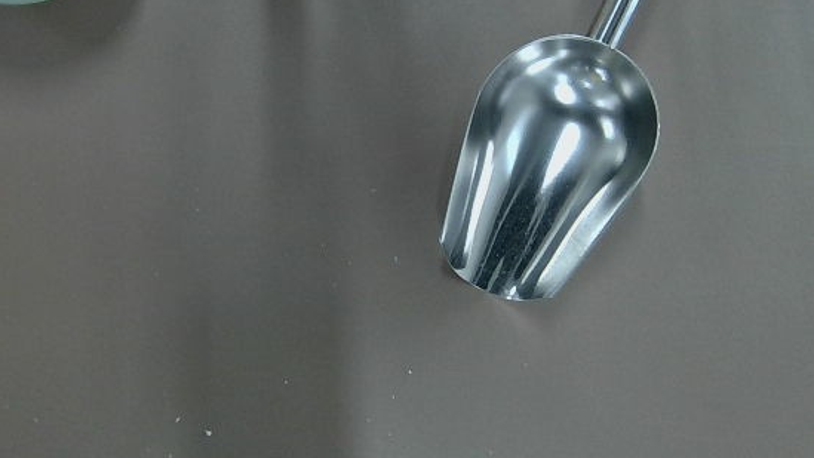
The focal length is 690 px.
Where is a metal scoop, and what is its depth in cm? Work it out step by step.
Pixel: (559, 144)
Edge pixels: (520, 49), (655, 139)
Size in pixels = √((655 - 520)² + (139 - 49)²) = 162 px
True size ≈ 8.5 cm
Distance = focal length · true size / size in pixels = 690 · 8.5 / 162 = 36.2 cm
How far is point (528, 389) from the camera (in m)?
0.381
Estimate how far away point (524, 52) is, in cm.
36.8
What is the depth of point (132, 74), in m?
0.422
